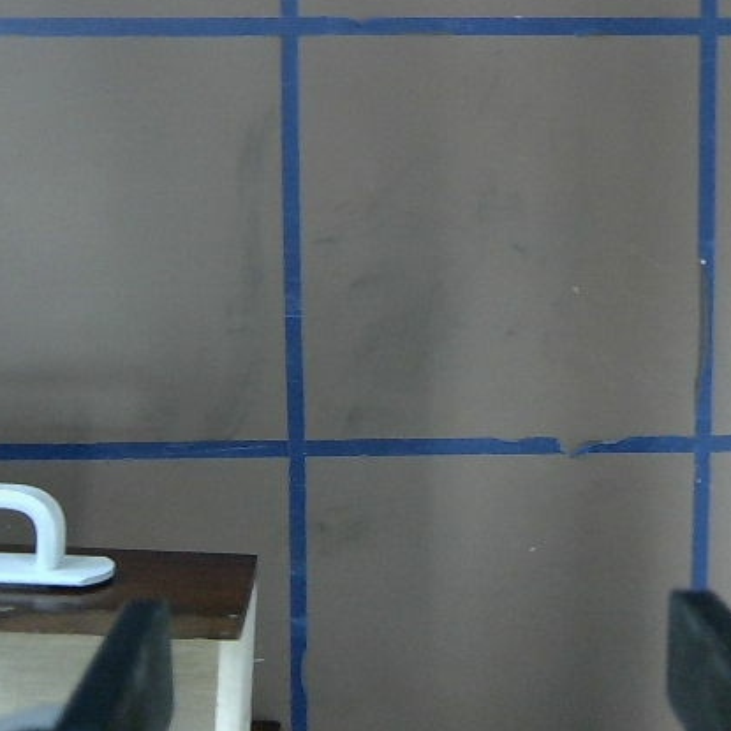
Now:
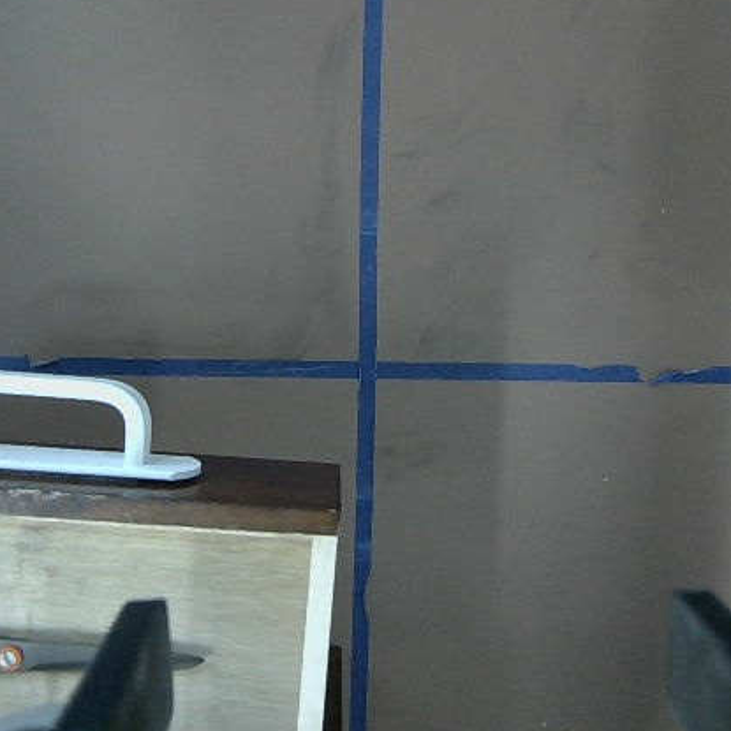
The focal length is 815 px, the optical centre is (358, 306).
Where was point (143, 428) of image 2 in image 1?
[55, 533]
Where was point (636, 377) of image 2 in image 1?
[558, 449]
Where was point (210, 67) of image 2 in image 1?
[135, 161]
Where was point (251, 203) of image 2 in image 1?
[178, 290]
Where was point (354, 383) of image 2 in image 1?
[284, 461]
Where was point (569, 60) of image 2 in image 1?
[481, 147]
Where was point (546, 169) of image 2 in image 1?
[463, 251]
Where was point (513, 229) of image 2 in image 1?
[433, 309]
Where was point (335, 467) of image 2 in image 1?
[253, 559]
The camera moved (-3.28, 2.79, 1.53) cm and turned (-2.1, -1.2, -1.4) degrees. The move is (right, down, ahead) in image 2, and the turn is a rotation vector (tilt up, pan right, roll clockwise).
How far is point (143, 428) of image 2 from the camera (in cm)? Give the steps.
In image 1: (55, 533)
Lens distortion: small
With the camera's turn undone = (55, 533) rotated by (2.1, 1.2, 1.4) degrees = (72, 492)
Parallax in x = 72 − 143 = -71 px
Pixels from centre = 72 − 358 = -286 px
Depth = (focal length × move right − pixels from centre × move ahead) / parallax = (815 × (-3.28) − (-286) × 1.53) / (-71) = (-2673.2 − (-437.58)) / (-71) = -2235.62 / (-71) = 31.5 cm
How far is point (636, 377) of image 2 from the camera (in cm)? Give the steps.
In image 1: (558, 449)
Lens distortion: small
With the camera's turn undone = (558, 449) rotated by (2.1, 1.2, 1.4) degrees = (572, 424)
Parallax in x = 572 − 636 = -64 px
Pixels from centre = 572 − 358 = 214 px
Depth = (focal length × move right − pixels from centre × move ahead) / parallax = (815 × (-3.28) − 214 × 1.53) / (-64) = (-2673.2 − 327.42) / (-64) = -3000.62 / (-64) = 46.9 cm
